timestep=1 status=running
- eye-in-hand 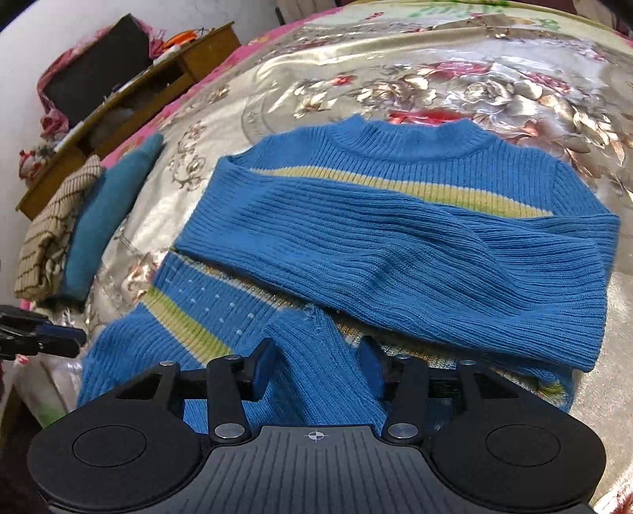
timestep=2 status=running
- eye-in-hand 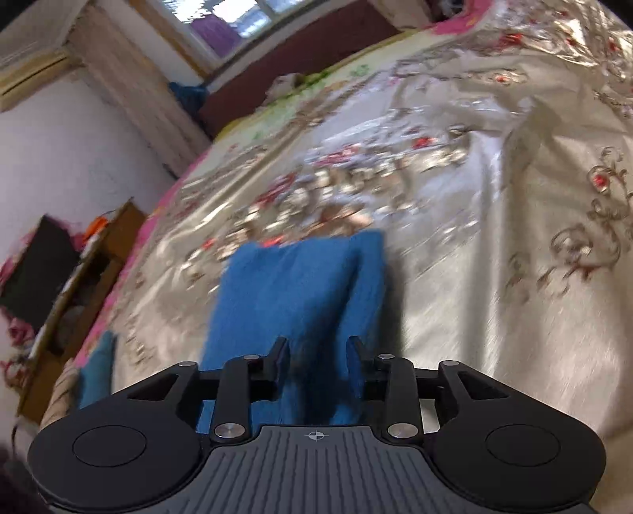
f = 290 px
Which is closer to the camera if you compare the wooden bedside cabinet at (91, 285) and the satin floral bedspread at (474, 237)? The satin floral bedspread.
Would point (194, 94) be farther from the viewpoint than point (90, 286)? Yes.
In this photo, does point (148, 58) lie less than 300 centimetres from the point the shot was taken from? Yes.
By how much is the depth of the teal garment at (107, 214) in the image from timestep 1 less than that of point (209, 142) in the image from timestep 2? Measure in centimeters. 178.5 centimetres.
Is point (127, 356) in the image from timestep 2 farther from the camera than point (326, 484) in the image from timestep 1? Yes.
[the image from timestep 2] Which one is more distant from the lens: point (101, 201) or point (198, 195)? Point (101, 201).
